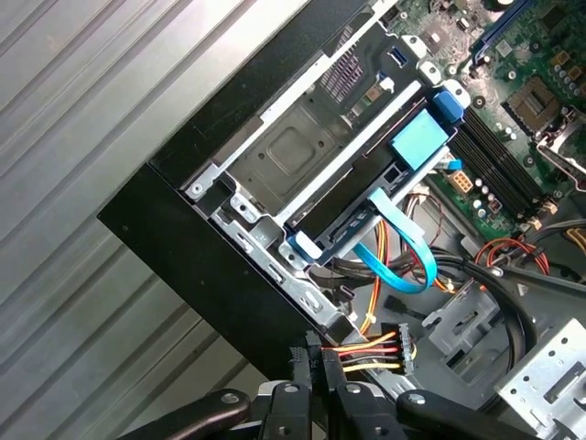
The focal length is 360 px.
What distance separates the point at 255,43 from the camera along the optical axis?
0.337 m

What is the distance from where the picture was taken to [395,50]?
0.196 metres

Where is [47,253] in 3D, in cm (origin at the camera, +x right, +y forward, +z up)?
(-23.1, 33.6, -2.7)

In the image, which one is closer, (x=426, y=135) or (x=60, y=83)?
(x=426, y=135)

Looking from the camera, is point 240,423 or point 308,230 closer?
point 240,423

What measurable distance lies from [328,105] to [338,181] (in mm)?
168

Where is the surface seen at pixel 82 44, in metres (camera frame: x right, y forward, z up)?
(-0.191, 0.326, 0.164)

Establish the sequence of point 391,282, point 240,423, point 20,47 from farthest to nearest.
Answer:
point 20,47
point 391,282
point 240,423

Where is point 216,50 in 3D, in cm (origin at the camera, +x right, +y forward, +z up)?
(-7.1, 33.5, 16.2)

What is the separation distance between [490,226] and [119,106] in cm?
36.7

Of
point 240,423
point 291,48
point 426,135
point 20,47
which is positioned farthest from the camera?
point 20,47

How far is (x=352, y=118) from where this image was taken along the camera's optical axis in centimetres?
32.7

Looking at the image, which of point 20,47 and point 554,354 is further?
point 20,47

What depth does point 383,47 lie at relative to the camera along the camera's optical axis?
0.201 metres

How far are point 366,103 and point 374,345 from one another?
0.181 m

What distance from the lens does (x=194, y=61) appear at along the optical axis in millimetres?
334

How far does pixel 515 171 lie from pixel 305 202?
0.250 m

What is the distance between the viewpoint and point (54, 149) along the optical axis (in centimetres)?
33.1

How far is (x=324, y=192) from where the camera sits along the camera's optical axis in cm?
19.6

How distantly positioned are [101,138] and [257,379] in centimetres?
27.4

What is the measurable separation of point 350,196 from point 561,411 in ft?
0.563

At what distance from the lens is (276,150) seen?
0.340 meters

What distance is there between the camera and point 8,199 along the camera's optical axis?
331mm
